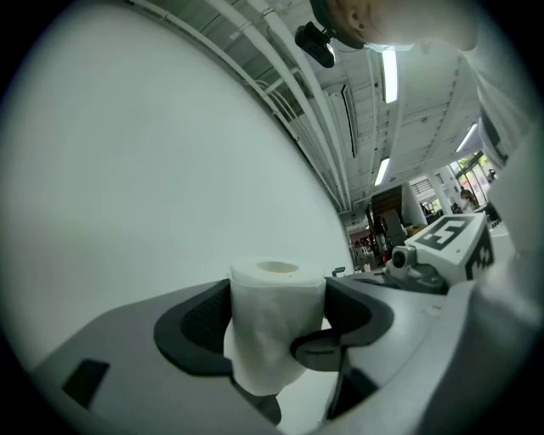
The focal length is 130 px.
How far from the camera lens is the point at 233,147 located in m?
0.397

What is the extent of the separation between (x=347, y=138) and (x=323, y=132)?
1.521ft

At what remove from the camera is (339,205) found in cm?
358.2

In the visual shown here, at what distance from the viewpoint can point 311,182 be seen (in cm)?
147.2

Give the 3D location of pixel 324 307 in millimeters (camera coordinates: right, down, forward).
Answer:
(47, 81, 97)

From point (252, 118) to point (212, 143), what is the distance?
473 millimetres

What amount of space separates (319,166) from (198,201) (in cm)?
204.0

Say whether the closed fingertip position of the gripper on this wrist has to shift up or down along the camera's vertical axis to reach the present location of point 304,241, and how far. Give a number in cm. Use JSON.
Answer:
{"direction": "down", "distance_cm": 8.1}

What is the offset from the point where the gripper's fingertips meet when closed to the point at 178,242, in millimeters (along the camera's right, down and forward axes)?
(-163, -10, 74)

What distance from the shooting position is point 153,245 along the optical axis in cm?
14.9

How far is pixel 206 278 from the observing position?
0.205 metres

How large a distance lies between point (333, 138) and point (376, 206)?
3684 mm

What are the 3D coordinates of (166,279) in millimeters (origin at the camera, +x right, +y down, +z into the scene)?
(-157, 93, 148)

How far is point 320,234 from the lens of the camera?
1.040 metres

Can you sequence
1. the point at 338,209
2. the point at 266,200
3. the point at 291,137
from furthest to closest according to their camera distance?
the point at 338,209, the point at 291,137, the point at 266,200

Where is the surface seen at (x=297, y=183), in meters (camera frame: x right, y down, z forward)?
(0.193, -0.247, 0.935)

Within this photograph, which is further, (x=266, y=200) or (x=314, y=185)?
(x=314, y=185)

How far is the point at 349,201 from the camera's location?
3530 mm

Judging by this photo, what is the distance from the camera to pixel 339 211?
412.8cm

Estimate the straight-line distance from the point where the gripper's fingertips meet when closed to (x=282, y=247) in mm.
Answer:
357

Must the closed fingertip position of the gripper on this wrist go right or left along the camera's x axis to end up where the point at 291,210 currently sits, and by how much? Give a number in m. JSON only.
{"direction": "right", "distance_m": 0.095}

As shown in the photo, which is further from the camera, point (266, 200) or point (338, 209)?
point (338, 209)

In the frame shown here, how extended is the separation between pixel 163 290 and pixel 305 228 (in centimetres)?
70.9

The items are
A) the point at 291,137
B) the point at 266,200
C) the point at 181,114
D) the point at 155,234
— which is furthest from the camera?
the point at 291,137

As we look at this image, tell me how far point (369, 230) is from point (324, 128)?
4612 mm

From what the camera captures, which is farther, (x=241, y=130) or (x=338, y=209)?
(x=338, y=209)

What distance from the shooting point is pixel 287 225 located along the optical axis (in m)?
0.553
